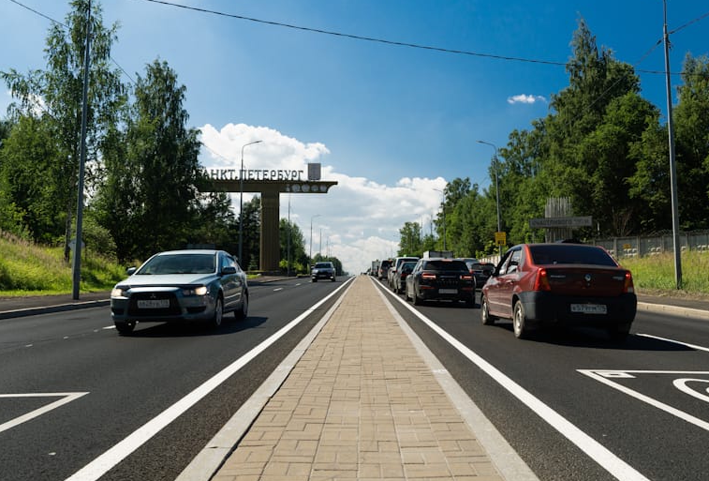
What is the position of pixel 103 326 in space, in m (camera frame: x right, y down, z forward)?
(-5.27, 1.81, 12.40)

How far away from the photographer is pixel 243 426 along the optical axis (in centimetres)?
416

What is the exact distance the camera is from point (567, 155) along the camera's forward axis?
54.5 m

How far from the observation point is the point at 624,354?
26.5 ft

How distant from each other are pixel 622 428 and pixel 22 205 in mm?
59731

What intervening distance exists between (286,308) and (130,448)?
13.4 m

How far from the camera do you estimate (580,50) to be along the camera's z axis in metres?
56.4

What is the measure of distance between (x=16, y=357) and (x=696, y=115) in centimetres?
5810

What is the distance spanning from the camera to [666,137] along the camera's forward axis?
156 ft

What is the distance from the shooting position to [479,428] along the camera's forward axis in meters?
4.08

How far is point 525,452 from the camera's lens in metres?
3.63

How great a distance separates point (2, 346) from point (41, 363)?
7.55 ft

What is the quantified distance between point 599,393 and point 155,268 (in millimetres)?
9117

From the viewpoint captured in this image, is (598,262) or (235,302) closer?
(598,262)

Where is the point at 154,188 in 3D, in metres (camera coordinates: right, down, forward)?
(-15.20, -3.92, 44.51)

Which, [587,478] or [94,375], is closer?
[587,478]

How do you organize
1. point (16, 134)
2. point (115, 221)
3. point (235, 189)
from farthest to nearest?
point (235, 189), point (115, 221), point (16, 134)

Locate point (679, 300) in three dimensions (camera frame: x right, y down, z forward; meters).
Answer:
(10.96, 2.02, 19.21)

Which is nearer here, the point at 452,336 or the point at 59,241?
the point at 452,336

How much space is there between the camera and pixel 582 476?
3211mm

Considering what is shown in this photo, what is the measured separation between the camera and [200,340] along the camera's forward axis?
9777mm

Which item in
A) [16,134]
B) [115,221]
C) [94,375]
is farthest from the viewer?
[115,221]

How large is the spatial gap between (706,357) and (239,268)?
9.74 m
